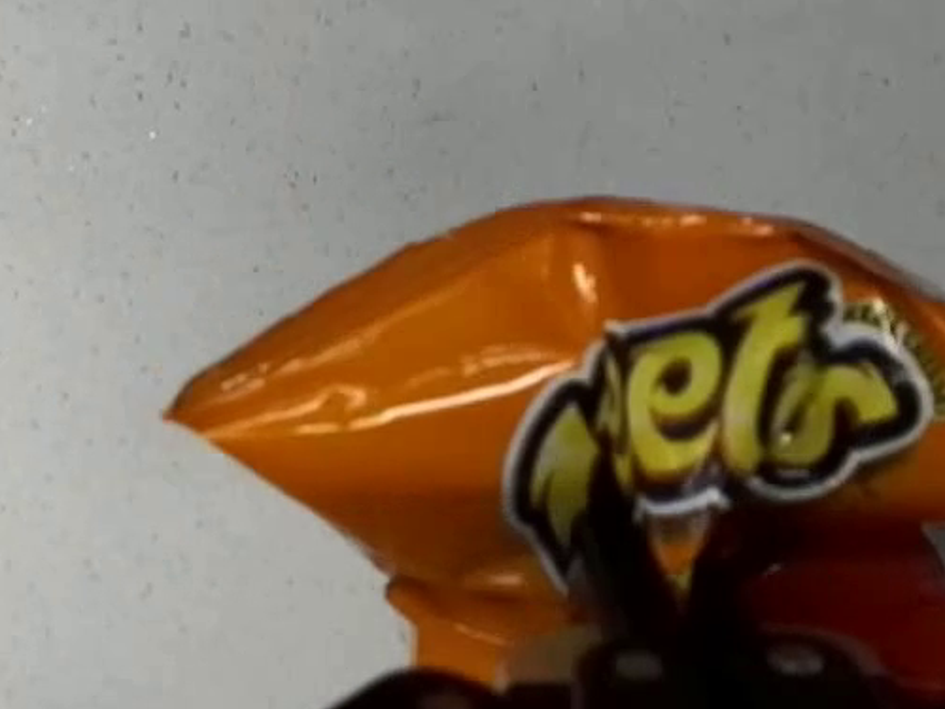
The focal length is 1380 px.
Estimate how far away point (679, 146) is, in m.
0.550
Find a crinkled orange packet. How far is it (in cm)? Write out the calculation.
Pixel: (698, 348)
Opposite edges: (589, 199), (690, 557)
Size in pixels = √((690 - 589)² + (557 - 199)²) = 372 px
Real size ≈ 4.0 cm
Depth = focal length × real size / size in pixels = 1380 × 4.0 / 372 = 14.8 cm
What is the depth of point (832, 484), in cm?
14.9
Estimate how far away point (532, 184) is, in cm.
55.4
